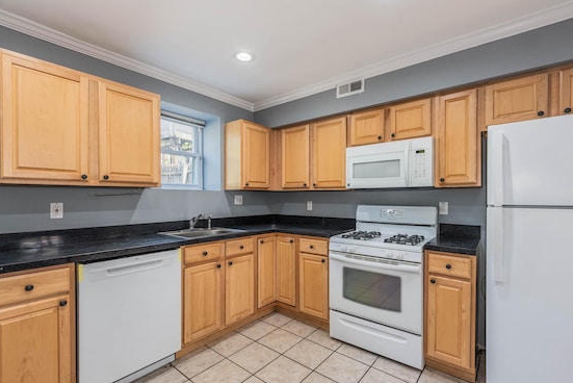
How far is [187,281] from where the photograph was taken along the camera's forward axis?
226 centimetres

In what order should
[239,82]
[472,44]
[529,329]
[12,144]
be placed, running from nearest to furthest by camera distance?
[529,329], [12,144], [472,44], [239,82]

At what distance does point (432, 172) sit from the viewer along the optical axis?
88.5 inches

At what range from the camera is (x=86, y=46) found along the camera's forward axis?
224 cm

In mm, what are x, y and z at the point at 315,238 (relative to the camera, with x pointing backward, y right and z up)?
(-2696, 297, -479)

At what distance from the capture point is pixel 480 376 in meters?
1.92

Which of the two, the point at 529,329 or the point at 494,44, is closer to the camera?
the point at 529,329

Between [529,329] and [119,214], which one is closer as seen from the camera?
[529,329]

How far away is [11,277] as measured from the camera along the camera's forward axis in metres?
1.48

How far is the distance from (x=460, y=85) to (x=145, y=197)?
2.92m

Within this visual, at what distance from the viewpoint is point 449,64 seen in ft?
7.17

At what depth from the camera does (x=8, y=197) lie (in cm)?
195

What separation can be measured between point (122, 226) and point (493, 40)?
3.35 meters

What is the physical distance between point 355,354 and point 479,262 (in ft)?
4.25

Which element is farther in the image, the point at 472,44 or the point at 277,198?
the point at 277,198

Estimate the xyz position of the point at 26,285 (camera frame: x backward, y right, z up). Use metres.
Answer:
(-1.51, -1.40, -0.51)

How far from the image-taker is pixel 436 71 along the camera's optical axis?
2.25 m

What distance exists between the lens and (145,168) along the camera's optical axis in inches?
91.1

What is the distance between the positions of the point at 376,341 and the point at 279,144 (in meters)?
2.43

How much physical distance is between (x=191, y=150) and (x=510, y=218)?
3119 millimetres

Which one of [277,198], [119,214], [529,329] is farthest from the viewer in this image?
[277,198]

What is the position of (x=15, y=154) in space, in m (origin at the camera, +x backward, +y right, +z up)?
(-1.76, -1.68, 0.23)

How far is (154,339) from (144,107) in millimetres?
1822
